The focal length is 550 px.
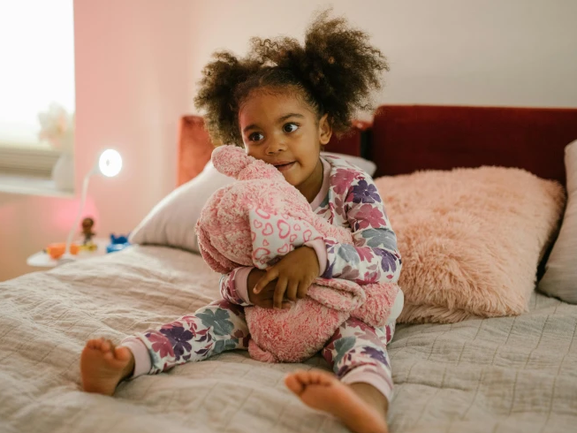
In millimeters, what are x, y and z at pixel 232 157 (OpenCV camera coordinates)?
(-112, -119, 1117)

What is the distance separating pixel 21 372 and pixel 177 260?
74cm

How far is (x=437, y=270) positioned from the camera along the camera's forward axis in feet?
3.96

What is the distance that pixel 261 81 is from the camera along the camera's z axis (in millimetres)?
1205

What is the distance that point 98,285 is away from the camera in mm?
1425

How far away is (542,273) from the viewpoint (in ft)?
4.86

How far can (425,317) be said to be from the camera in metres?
1.22

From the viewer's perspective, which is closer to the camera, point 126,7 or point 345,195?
point 345,195

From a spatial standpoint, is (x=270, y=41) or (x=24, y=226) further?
(x=24, y=226)

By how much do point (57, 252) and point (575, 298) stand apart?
1.84 meters

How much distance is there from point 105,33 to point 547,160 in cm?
193

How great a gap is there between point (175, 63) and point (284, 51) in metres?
1.39

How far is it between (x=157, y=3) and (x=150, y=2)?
0.10ft

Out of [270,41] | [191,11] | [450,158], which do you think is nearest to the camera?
[270,41]

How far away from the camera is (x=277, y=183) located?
105 centimetres

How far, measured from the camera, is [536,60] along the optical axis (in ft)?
6.15

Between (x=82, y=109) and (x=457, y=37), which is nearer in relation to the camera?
(x=457, y=37)

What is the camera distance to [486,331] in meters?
1.12

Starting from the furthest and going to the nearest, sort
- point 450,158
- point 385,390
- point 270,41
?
1. point 450,158
2. point 270,41
3. point 385,390

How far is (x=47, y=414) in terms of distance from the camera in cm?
81

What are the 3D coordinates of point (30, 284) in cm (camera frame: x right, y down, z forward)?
(-64, 17, 138)

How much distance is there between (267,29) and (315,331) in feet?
5.38

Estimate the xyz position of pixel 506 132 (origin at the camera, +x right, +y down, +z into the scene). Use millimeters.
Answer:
(700, -268, 1750)
